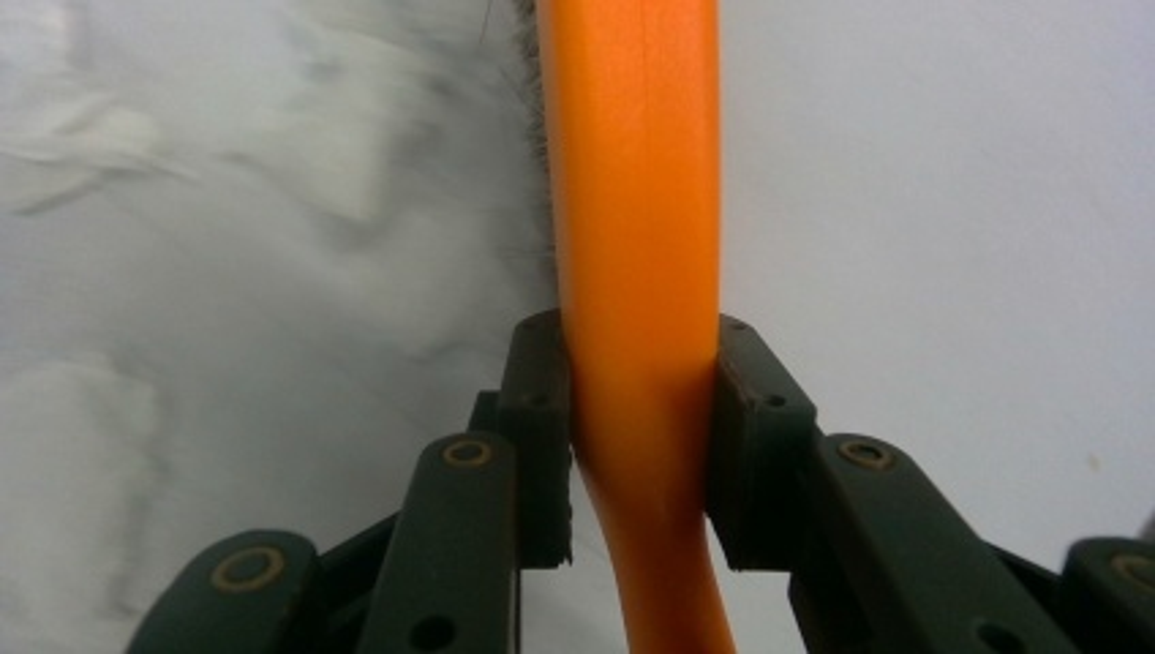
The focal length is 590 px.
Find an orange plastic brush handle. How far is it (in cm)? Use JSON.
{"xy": [627, 47], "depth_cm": 7.5}
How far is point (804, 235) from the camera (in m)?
0.164
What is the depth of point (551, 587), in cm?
15.8
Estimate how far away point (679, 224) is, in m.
0.080
